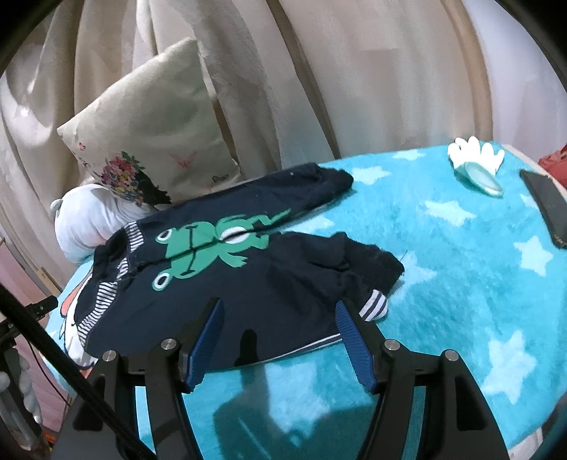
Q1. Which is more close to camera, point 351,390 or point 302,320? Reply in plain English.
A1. Closer: point 351,390

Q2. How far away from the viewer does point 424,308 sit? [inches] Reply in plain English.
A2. 4.4 inches from the camera.

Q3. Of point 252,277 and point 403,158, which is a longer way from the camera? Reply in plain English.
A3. I think point 403,158.

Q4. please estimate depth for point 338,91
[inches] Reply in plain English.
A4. That's 10.2 inches.

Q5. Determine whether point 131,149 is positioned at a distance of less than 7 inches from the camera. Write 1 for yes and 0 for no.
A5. 0

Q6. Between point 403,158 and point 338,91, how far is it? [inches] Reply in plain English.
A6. It's about 5.5 inches.

